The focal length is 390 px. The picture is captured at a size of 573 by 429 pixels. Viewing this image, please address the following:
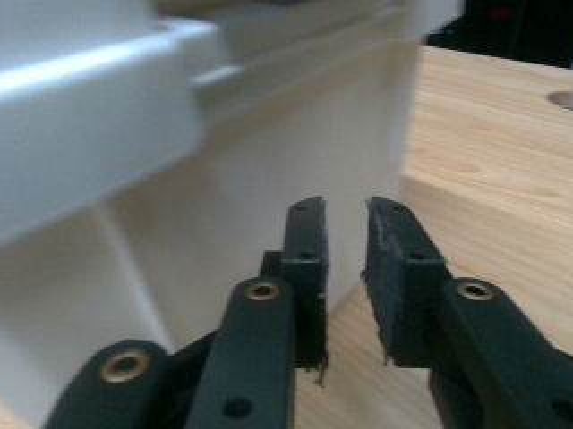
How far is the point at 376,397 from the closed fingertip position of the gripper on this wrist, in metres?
0.076

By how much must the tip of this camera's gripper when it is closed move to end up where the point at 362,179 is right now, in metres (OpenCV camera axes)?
(0.013, -0.019, 0.028)

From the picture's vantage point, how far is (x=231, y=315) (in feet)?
0.211

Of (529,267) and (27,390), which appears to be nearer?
(27,390)

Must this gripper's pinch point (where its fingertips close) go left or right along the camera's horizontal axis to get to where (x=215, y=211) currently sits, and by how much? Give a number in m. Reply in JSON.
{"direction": "left", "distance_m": 0.031}

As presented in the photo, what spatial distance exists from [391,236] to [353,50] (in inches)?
2.04

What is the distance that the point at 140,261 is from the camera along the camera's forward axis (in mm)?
79

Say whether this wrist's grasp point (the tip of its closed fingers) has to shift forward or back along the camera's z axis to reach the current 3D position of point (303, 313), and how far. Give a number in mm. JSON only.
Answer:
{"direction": "back", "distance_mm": 37}

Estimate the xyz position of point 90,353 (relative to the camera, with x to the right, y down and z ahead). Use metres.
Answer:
(-0.039, 0.028, 0.080)

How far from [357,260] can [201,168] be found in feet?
0.358

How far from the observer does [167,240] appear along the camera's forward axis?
0.271ft

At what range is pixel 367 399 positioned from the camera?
0.148 metres

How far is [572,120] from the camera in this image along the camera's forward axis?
31.0 cm

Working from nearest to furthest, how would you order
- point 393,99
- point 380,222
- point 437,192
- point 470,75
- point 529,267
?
point 380,222 → point 393,99 → point 529,267 → point 437,192 → point 470,75

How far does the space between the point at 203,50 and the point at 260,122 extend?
0.082ft

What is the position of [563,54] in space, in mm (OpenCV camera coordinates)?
(1007, -584, 1353)

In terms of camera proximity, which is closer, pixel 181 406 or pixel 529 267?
pixel 181 406

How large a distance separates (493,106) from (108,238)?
361 millimetres

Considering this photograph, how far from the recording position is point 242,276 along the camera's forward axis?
9.3cm

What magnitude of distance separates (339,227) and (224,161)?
2.59 inches

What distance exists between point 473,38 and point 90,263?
1830 mm

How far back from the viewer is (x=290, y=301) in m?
0.067

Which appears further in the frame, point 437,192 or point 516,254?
point 437,192

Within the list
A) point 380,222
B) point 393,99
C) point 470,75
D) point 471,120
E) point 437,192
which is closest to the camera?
point 380,222

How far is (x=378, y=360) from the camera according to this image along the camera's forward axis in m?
0.160

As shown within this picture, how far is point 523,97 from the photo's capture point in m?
0.351

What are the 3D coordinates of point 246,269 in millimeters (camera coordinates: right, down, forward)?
(-10, 13, 94)
